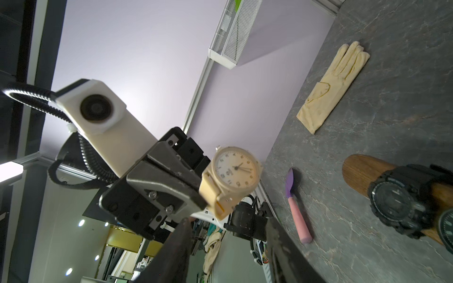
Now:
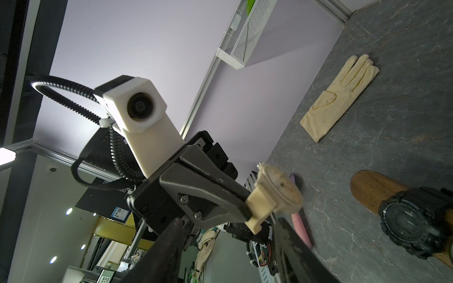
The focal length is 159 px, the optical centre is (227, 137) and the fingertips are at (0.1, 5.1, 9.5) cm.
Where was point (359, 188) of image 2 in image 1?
[350, 173]
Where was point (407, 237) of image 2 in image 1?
[395, 217]
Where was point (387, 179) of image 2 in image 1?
[376, 160]
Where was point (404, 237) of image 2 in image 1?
[393, 217]
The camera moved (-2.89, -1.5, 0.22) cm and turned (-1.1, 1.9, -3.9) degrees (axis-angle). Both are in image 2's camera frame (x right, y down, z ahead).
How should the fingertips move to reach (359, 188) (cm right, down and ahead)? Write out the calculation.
In image 1: (350, 173)
Lens distortion: small
With the camera's turn undone = (350, 173) rotated by (1.1, -1.9, 3.9) degrees = (339, 177)
Shift in x = 339 - 359 = -20 px
Pixels from centre = 339 - 227 = 112 px
Depth = (focal length * move right - pixels from centre * move ahead) / shift = (159 * (-2.89) - 112 * 0.22) / (-20) = (-459.51 - 24.64) / (-20) = -484.15 / (-20) = 24.2 cm
Right of the camera ~ 20.1 cm
Down from the camera ~ 7.2 cm
From the fingertips = (right, down, depth) - fingertips = (20.1, 7.2, 24.2) - (0.1, 5.1, 9.5) = (20.0, 2.1, 14.7) cm
Would the fingertips close on that exact spot? no
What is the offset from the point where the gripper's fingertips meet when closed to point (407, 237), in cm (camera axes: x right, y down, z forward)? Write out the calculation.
In image 1: (395, 217)
Lens distortion: small
With the camera's turn undone = (395, 217) rotated by (1.1, -1.9, 3.9) degrees = (377, 221)
Shift in x = 377 - 407 = -30 px
Pixels from centre = 377 - 227 = 150 px
Depth = (focal length * move right - pixels from centre * move ahead) / shift = (159 * (-2.89) - 150 * 0.22) / (-30) = (-459.51 - 33) / (-30) = -492.51 / (-30) = 16.4 cm
Right of the camera ~ 18.6 cm
Down from the camera ~ 9.7 cm
From the fingertips = (right, down, depth) - fingertips = (18.6, 9.7, 16.4) - (0.1, 5.1, 9.5) = (18.5, 4.6, 6.9) cm
Would the fingertips close on that exact spot? no
